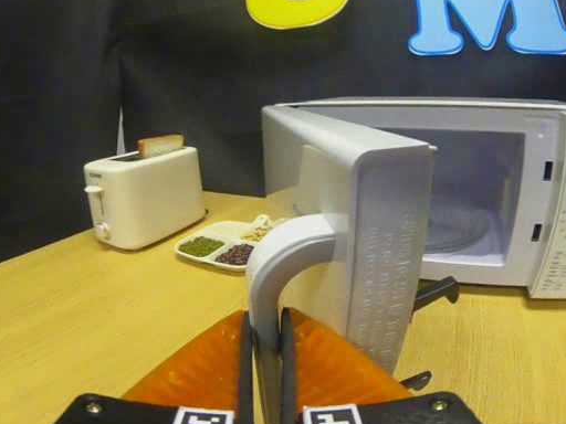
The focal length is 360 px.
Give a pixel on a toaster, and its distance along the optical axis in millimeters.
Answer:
[144,195], 567 millimeters

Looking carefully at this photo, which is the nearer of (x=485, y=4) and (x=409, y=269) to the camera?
(x=409, y=269)

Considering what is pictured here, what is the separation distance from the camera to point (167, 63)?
2.828 feet

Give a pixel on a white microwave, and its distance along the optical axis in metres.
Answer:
(545,202), 0.302 metres

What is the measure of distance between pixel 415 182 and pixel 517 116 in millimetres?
260

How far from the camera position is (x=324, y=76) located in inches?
27.43

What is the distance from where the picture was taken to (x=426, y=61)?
58.7cm

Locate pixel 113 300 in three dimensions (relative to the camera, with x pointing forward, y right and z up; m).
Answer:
(0.435, -0.223, -0.142)

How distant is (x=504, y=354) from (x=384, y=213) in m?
0.297

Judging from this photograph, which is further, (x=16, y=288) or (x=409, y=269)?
(x=16, y=288)

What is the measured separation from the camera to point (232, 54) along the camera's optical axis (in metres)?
0.772

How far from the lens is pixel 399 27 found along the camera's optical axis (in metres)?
0.584

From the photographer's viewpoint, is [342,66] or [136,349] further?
[342,66]

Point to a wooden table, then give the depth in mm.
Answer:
(82,310), 402 mm

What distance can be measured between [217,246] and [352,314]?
468 mm

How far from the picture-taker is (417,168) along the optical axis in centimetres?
11.3

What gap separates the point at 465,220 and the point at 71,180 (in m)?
0.956

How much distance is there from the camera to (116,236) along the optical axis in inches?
22.41

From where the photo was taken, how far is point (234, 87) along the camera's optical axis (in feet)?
2.628

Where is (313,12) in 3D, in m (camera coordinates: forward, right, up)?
(0.652, 0.069, 0.478)
